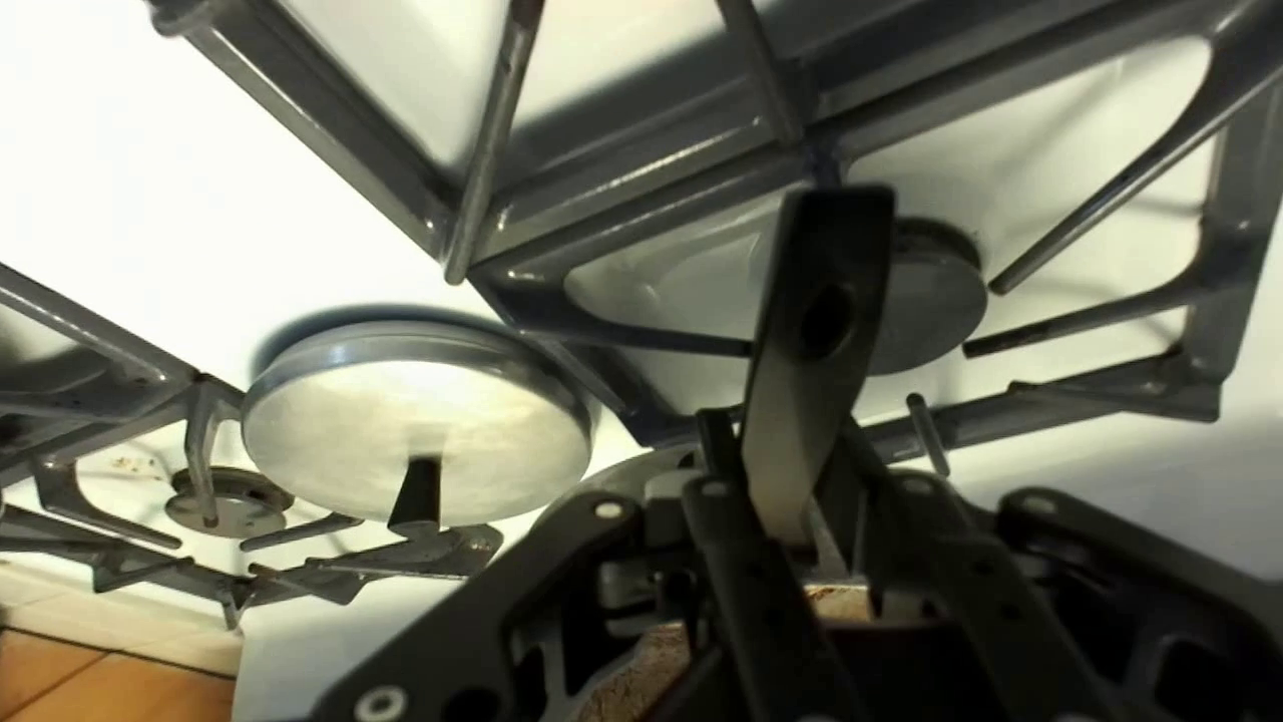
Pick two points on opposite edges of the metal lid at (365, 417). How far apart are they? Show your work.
True size ~ 14.7 cm
Edge pixels: (243, 409), (590, 434)
Size in the image = sqrt((590 - 243)**2 + (434 - 409)**2) = 348 px
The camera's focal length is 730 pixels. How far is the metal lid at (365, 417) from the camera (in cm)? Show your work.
Distance from the camera = focal length * true size / size in the image = 730 * 14.7 / 348 = 30.8 cm
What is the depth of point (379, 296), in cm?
28.8
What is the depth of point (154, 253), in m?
0.267
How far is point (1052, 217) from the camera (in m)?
0.290
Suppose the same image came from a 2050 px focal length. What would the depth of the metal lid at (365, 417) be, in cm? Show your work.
Distance from the camera = focal length * true size / size in the image = 2050 * 14.7 / 348 = 86.6 cm
